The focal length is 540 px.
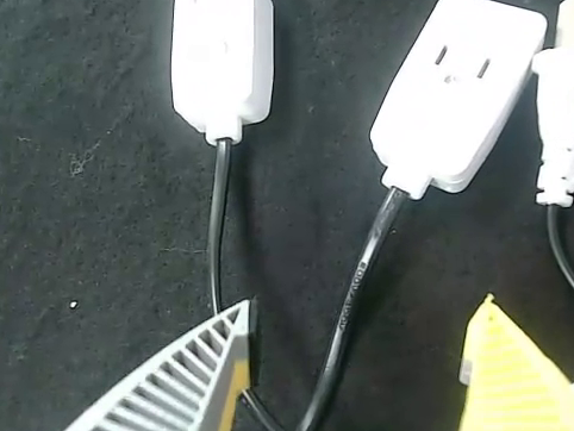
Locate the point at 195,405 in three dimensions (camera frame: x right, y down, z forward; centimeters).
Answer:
(-1.6, 3.3, 9.3)

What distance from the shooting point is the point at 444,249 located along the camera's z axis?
15.0cm

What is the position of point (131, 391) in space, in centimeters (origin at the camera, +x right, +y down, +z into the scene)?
(-2.7, 3.1, 9.4)

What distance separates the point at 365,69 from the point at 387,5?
23mm

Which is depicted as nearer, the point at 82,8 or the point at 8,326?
the point at 8,326

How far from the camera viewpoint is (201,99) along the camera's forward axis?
0.167 meters

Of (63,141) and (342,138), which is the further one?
(63,141)

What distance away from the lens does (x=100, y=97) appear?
203 mm

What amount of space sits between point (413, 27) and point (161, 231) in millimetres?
104

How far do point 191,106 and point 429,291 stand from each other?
9.0 cm

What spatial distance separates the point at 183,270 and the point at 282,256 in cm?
3.3

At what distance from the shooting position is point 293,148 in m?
0.173

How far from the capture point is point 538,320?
0.453 ft

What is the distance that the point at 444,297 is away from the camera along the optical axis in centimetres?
14.6

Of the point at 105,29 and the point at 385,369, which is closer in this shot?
the point at 385,369

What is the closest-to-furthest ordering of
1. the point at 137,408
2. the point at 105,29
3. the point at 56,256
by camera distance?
the point at 137,408
the point at 56,256
the point at 105,29

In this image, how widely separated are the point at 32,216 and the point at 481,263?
6.06 inches

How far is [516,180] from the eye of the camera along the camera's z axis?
149 millimetres

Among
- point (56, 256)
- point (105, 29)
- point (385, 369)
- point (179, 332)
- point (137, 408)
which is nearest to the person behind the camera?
point (137, 408)

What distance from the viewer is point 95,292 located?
7.09 inches

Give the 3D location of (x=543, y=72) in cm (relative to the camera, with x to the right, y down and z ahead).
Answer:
(6.5, -3.6, 14.0)

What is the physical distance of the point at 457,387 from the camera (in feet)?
0.457

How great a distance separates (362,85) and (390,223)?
0.049m
